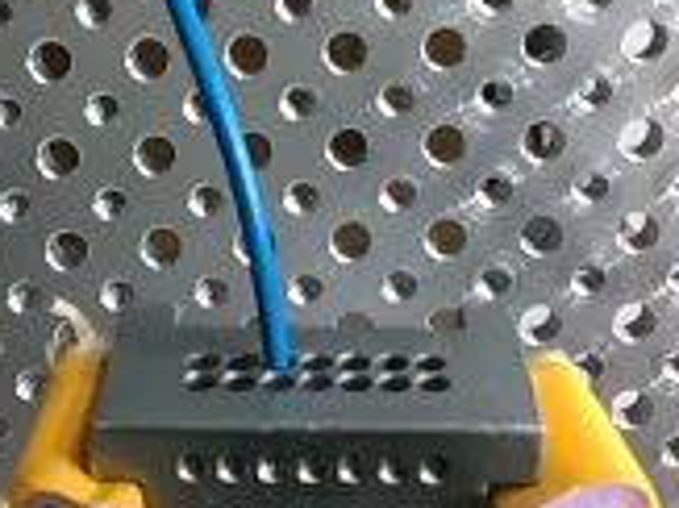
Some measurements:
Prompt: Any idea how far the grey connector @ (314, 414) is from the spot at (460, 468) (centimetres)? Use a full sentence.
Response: The direct distance between the grey connector @ (314, 414) and the spot at (460, 468) works out to 1.5 cm.

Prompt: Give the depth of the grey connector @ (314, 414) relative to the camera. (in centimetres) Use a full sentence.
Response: From the viewpoint of this photo, the grey connector @ (314, 414) is 11.9 cm away.

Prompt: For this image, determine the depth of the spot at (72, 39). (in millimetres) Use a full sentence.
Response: In this image, the depth of the spot at (72, 39) is roughly 250 mm.

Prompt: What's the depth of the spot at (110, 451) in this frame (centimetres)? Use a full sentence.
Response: The spot at (110, 451) appears at a camera distance of 12.0 cm.

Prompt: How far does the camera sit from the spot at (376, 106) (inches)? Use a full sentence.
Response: Relative to the camera, the spot at (376, 106) sits at a depth of 10.1 in.

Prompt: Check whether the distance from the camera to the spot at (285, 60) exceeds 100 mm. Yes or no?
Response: yes

